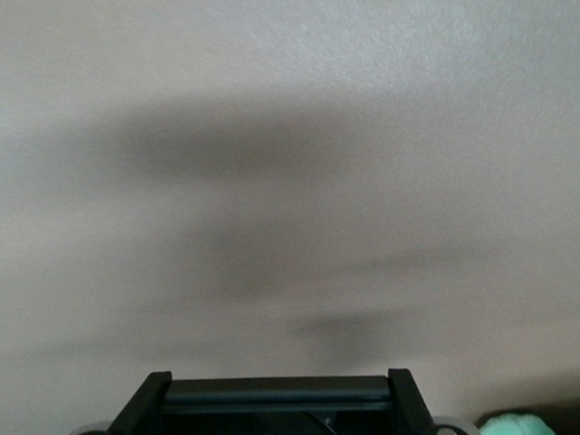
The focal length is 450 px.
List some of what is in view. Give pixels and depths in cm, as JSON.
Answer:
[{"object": "phone", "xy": [275, 391], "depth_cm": 13.4}]

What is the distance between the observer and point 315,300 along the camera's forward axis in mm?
198

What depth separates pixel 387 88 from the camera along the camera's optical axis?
172 mm

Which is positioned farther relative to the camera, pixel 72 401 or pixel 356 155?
pixel 72 401

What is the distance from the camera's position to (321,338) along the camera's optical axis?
20.3 cm

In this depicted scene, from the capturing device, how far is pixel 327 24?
167 millimetres

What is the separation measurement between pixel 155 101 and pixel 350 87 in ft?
0.252

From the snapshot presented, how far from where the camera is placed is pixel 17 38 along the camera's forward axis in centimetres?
17.3

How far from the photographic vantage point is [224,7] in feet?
0.547

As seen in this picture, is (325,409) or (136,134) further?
(136,134)

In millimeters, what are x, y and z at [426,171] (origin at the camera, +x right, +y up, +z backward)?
(56, 19, -181)

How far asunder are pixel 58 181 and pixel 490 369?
21.1 cm

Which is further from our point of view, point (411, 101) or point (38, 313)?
point (38, 313)

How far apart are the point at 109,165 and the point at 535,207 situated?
7.03 inches

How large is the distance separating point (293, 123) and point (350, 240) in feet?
0.180

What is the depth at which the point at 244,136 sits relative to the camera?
0.180 m

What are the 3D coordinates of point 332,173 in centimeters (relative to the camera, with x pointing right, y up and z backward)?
(1.8, 1.8, -18.2)

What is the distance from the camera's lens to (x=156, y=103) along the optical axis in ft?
0.582
